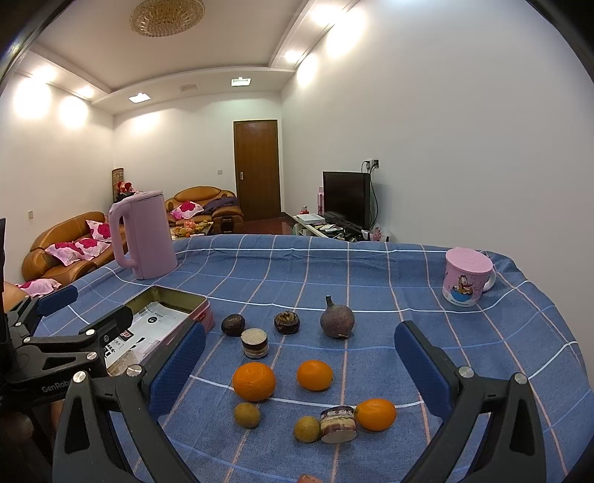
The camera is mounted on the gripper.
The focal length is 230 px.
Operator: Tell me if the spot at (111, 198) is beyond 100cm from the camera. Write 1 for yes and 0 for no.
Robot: 1
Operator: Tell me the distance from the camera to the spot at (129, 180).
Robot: About 342cm.
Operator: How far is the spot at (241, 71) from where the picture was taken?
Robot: Around 276cm.
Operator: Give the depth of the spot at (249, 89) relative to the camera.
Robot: About 357cm.
